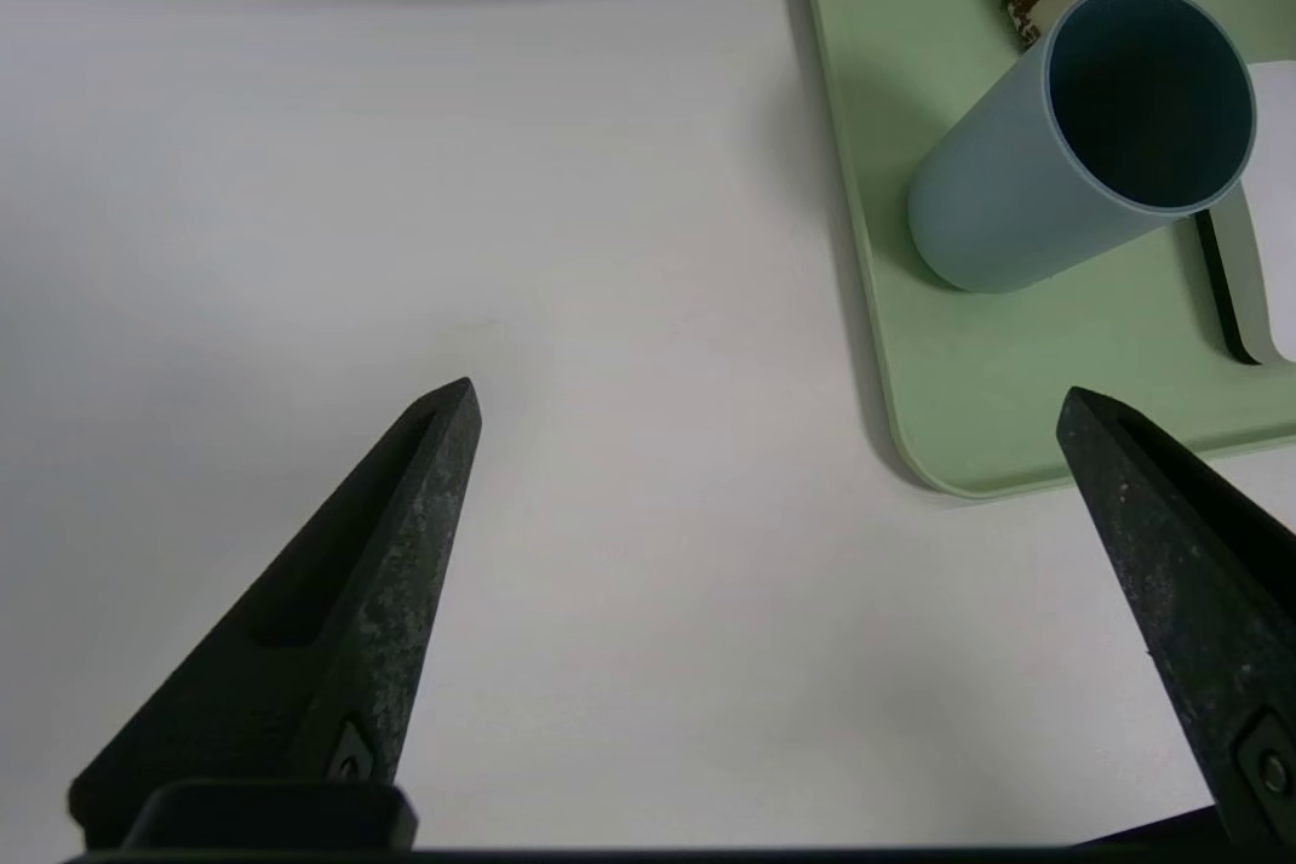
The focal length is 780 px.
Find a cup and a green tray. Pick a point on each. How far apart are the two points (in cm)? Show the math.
Cup: pixel (1140, 165), depth: about 26.9 cm
Green tray: pixel (1108, 328), depth: about 33.3 cm
Offset in the image plane: about 5.3 cm
Depth offset = 33.3 - 26.9 = 6.4 cm
Straight-line distance = sqrt(offset in the image plane^2 + depth offset^2) = sqrt(5.3^2 + 6.4^2) = 8.3 cm
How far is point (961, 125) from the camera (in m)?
0.274
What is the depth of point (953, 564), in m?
0.311
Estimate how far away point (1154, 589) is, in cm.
10.0
